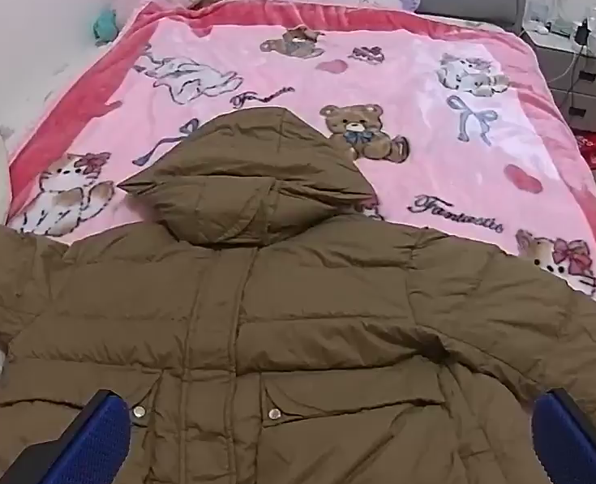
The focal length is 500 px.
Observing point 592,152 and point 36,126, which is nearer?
point 36,126

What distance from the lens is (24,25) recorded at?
1219 mm

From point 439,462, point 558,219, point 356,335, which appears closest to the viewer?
point 439,462

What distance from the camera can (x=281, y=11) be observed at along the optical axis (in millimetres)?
1451

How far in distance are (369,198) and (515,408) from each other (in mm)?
388

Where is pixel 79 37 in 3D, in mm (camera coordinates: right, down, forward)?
(-771, -713, 1528)

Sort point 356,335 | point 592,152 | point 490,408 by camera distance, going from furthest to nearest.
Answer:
point 592,152 > point 356,335 > point 490,408

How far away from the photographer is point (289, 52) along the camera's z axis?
1.301 metres

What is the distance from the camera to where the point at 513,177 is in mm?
880

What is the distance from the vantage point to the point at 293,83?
3.787 feet

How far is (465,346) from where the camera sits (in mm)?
527

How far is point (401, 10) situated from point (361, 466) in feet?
4.743

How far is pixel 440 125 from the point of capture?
1.008m

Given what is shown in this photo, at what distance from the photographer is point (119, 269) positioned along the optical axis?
646mm

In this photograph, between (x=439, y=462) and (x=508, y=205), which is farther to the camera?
(x=508, y=205)

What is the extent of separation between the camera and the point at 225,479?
0.454 meters

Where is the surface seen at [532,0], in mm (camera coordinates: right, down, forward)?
(966, -1031, 1765)

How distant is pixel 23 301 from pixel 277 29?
1.142 metres

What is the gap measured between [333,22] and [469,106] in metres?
0.577

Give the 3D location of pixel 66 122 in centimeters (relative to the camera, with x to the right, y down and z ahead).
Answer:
(-53.6, -27.7, 104.5)

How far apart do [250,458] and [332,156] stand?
500 mm

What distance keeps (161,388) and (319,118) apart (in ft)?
2.233

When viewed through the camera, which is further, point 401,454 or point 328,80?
point 328,80
